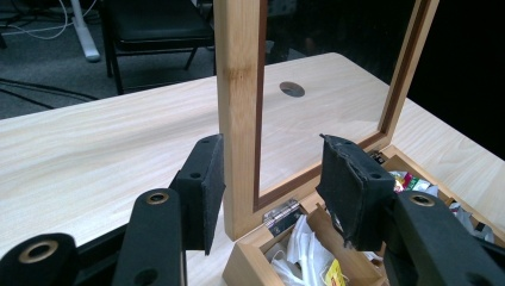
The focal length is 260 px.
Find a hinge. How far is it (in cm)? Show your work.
Location: (281, 217)
Opposite edges: (277, 207), (290, 227)
Span in pixels = √((290 - 277)² + (227 - 207)²) = 24 px
Physical span ≈ 1.9 cm
Distance = focal length · physical span / span in pixels = 260 · 1.9 / 24 = 20.6 cm
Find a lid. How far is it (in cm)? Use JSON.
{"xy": [290, 100], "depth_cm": 17.1}
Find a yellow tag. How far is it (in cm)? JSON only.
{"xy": [334, 272], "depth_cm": 19.4}
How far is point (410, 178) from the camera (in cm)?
28.4
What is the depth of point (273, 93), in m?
0.157
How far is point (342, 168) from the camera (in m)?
0.084
